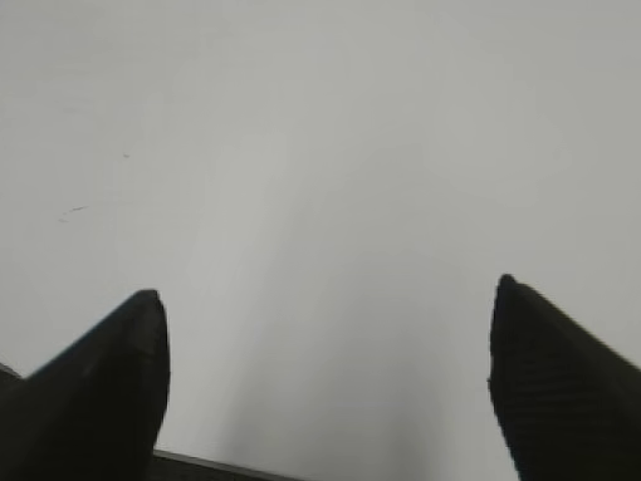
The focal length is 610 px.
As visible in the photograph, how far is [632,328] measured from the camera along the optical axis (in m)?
0.387

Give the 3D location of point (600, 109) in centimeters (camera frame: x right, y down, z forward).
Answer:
(22.4, -10.5, 48.5)

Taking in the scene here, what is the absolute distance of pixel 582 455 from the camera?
3.36 inches

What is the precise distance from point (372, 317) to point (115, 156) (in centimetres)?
19.5

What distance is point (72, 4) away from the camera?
46.9cm

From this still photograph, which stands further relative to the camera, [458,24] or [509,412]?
[458,24]

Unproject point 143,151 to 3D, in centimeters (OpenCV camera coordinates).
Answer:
(-11.6, -5.9, 40.7)

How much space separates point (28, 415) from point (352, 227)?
32.5 cm

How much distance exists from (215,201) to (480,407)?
0.201 meters

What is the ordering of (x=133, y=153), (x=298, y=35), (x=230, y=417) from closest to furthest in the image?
(x=230, y=417) < (x=133, y=153) < (x=298, y=35)

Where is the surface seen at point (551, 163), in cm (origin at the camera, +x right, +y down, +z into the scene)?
(17.0, -5.7, 44.9)

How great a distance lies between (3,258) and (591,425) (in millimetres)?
349

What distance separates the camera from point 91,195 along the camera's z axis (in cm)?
38.5

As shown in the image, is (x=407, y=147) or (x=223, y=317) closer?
(x=223, y=317)

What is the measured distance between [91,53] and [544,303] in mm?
420

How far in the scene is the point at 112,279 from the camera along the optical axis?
0.359 metres

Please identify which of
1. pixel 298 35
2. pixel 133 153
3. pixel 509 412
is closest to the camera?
pixel 509 412

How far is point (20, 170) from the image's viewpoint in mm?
388

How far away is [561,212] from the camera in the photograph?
1.398 ft

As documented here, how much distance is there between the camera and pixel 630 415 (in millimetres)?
76

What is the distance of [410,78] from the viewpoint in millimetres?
476

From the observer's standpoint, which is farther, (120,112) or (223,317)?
(120,112)

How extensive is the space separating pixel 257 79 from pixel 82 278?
0.630 feet
